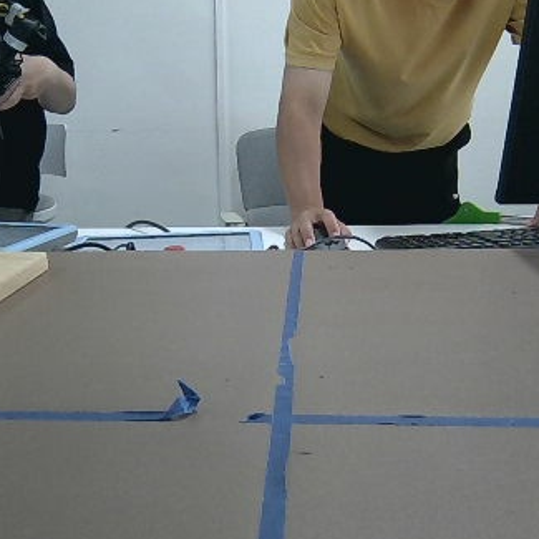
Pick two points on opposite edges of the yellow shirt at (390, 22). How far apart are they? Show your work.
Actual span ≈ 40.3 cm
Endpoints: (293, 8), (498, 38)
Span in the image = √((498 − 293)² + (38 − 8)²) = 207 px
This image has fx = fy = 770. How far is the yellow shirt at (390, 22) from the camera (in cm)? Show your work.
Distance from the camera = focal length × actual span / span in the image = 770 × 40.3 / 207 = 149.9 cm
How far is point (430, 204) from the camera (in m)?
1.76
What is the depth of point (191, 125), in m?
2.60
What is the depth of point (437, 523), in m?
0.30
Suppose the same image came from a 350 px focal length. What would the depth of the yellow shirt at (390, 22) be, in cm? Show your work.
Distance from the camera = focal length × actual span / span in the image = 350 × 40.3 / 207 = 68.1 cm
